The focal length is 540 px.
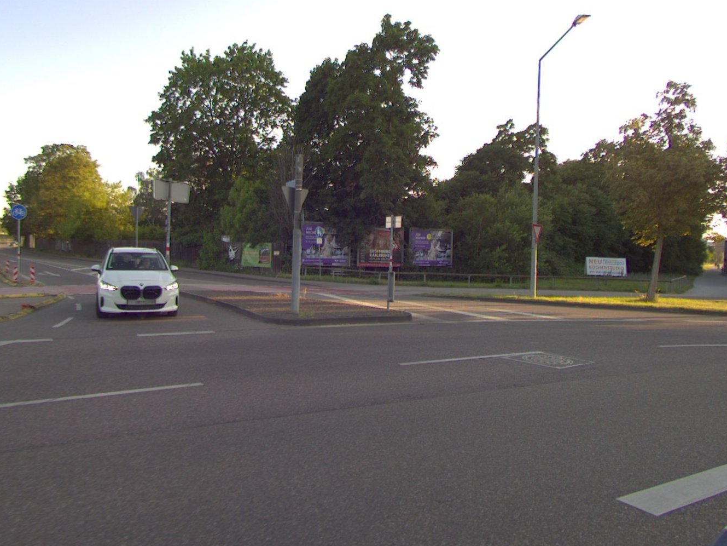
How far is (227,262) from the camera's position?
37062 millimetres

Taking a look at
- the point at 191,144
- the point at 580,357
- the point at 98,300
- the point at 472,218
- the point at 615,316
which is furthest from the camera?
the point at 191,144

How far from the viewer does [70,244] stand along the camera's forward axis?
6453 cm

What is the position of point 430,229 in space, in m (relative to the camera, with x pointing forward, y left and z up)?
(38.72, -4.61, 2.97)

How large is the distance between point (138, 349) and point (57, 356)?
3.73 ft

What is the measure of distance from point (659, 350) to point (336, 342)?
5.47 meters

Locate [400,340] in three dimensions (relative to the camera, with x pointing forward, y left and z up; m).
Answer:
(10.00, -0.64, -1.17)

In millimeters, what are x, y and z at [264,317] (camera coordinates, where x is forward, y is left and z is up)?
(12212, 2268, -984)

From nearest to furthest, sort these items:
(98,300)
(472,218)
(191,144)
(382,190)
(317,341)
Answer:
(317,341) → (98,300) → (382,190) → (472,218) → (191,144)

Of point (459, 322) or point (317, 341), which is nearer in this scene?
point (317, 341)

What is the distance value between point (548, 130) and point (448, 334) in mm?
54130

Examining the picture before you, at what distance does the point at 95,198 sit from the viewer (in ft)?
183

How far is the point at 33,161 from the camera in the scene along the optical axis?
7297 centimetres

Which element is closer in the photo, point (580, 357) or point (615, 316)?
point (580, 357)

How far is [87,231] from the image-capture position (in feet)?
184

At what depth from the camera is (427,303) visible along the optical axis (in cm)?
1840

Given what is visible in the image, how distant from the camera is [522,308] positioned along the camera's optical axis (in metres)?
17.9

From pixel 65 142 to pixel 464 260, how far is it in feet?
207

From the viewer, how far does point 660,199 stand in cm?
2394

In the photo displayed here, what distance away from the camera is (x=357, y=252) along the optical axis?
3582 centimetres

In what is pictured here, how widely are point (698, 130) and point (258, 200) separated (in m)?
25.9

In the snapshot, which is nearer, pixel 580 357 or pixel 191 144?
pixel 580 357

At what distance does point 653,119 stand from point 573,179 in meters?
43.4
